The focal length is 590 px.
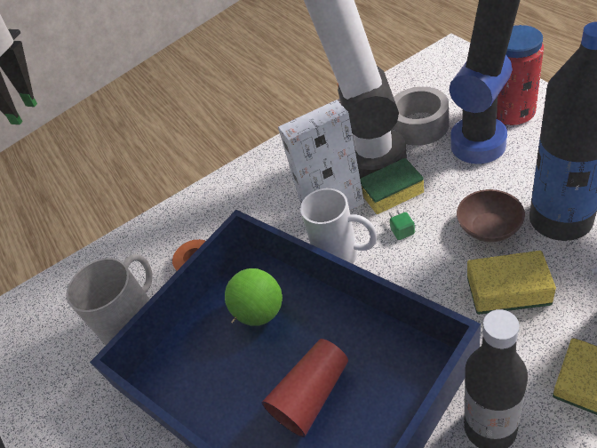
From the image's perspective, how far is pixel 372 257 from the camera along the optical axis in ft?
2.900

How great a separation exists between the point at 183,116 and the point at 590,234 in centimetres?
220.2

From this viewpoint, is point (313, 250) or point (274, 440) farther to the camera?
point (313, 250)

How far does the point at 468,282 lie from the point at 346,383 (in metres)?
0.224

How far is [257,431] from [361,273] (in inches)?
9.48

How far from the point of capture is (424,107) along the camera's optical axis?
1.065 metres

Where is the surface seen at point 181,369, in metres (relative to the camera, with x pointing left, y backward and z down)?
(0.163, -0.821, 0.203)

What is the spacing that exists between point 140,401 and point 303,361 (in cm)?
20.4

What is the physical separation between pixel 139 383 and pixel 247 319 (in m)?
0.180

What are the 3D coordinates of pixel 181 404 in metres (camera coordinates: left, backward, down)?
(0.156, -0.786, 0.241)

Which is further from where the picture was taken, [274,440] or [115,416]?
[115,416]

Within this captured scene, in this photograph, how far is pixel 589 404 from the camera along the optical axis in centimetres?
66.3

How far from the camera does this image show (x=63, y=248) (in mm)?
2329

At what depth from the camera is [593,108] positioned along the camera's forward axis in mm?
661

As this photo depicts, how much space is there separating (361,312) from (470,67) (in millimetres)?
389

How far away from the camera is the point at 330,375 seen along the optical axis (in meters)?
0.718

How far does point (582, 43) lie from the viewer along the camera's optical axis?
0.645 m

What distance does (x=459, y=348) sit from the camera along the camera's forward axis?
679 millimetres

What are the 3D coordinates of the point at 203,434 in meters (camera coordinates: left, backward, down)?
(0.121, -0.752, 0.269)

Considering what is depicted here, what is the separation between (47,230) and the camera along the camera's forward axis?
2.417 m
